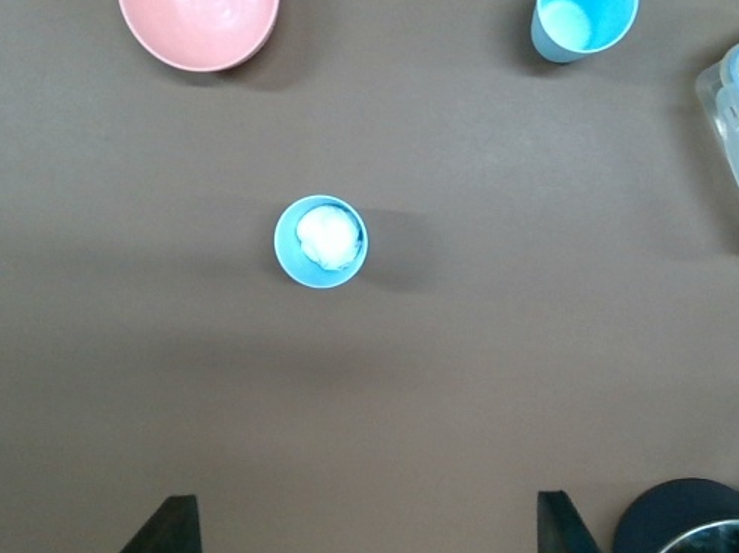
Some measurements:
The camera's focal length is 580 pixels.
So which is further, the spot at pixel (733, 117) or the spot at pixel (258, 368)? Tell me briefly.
Probably the spot at pixel (258, 368).
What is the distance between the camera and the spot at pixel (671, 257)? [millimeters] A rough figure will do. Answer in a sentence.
Its depth is about 535 mm.
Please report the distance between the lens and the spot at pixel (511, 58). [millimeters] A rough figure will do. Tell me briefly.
Roughly 525 mm.
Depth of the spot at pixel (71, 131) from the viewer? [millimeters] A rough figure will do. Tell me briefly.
Roughly 570 mm from the viewpoint.
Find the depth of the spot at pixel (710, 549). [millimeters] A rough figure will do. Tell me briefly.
Roughly 510 mm.
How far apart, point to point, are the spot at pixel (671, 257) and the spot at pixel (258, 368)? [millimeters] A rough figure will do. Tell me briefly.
About 421 mm.
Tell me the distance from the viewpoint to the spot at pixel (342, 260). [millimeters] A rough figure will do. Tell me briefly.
Roughly 540 mm.
